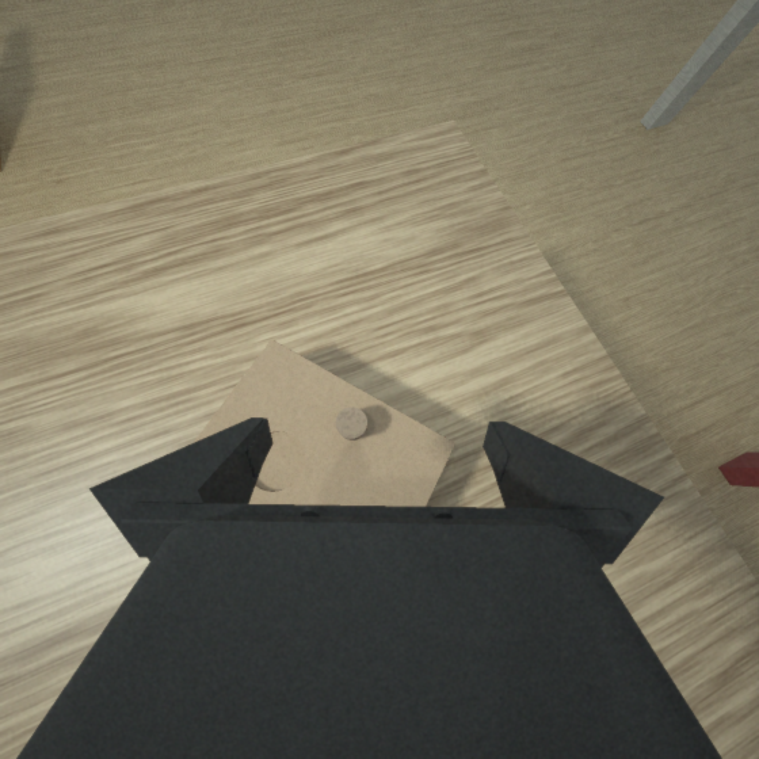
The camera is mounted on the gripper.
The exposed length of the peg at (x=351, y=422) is 0.021 m.
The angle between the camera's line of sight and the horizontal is 73°.
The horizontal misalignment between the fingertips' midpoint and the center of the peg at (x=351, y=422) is 0.024 m.
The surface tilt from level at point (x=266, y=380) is 0°.
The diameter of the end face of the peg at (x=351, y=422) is 0.025 m.
